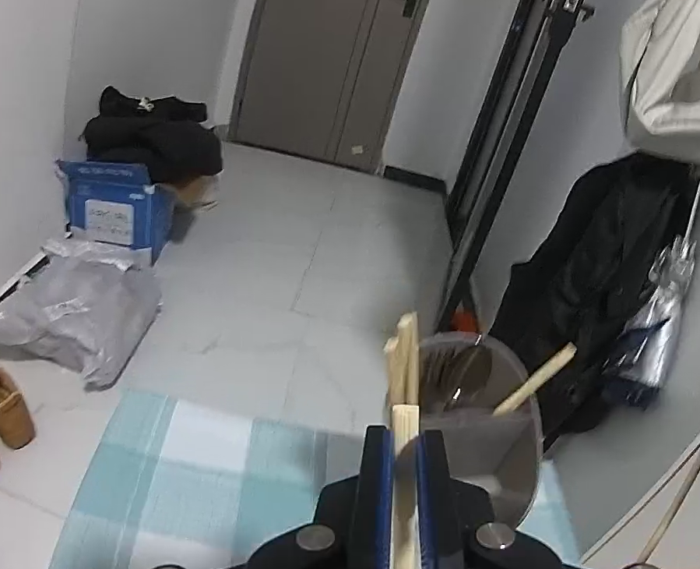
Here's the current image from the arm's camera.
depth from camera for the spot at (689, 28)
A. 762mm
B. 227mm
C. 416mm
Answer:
C
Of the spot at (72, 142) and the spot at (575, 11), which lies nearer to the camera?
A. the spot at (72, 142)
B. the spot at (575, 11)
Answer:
B
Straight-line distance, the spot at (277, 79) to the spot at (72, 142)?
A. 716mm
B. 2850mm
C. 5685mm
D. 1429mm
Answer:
D
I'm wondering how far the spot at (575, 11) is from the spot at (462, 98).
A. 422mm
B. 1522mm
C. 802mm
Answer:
B
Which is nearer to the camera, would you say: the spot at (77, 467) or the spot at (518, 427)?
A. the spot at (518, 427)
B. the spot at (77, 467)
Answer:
A
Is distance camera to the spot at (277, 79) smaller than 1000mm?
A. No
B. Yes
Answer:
A
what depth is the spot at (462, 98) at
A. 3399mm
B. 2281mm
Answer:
B
